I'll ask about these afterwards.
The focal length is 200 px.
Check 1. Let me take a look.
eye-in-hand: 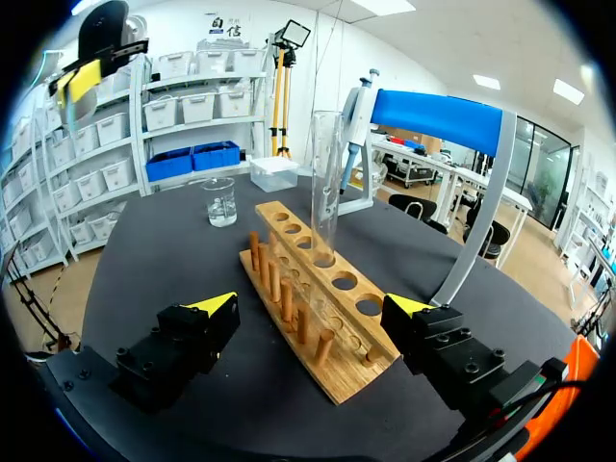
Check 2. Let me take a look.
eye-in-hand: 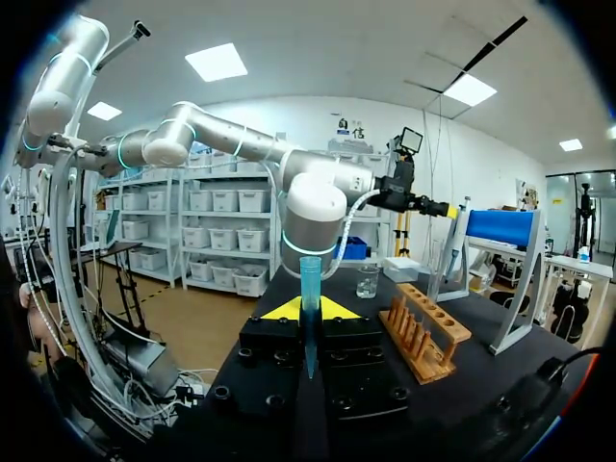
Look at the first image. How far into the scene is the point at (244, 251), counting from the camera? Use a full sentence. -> Measured from the camera, the point at (244, 251) is 0.29 m away.
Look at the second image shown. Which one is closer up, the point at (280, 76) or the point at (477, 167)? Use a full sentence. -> Of the point at (280, 76) and the point at (477, 167), the camera is closer to the point at (280, 76).
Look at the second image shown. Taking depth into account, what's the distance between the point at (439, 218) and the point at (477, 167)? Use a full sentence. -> The 3D distance between the point at (439, 218) and the point at (477, 167) comes to 1.28 m.
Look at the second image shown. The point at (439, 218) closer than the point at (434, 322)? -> no
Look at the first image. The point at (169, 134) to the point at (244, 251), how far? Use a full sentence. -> The vector from the point at (169, 134) to the point at (244, 251) has a length of 2.13 m.
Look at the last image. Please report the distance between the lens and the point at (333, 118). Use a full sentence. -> The point at (333, 118) is at a depth of 2.45 m.
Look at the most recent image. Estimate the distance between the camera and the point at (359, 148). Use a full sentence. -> The point at (359, 148) is at a depth of 2.45 m.
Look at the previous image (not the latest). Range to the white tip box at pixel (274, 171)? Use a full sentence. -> Along the camera's viewing axis, the white tip box at pixel (274, 171) is 0.51 m out.
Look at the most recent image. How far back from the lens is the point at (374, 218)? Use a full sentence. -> The camera sees the point at (374, 218) at a depth of 1.94 m.
